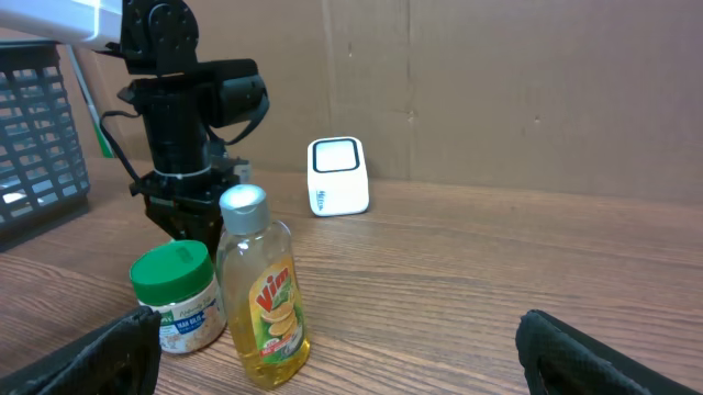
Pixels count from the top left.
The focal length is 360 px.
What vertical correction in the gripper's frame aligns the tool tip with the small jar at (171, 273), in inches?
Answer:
The TCP, moving up or down in the gripper frame to center on the small jar at (171, 273), needs to go 4.4 inches down.
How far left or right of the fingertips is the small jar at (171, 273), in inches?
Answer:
Seen from the wrist camera, the small jar at (171, 273) is offset from the fingertips by 5.9 inches left.
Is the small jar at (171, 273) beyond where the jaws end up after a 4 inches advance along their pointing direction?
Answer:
Yes
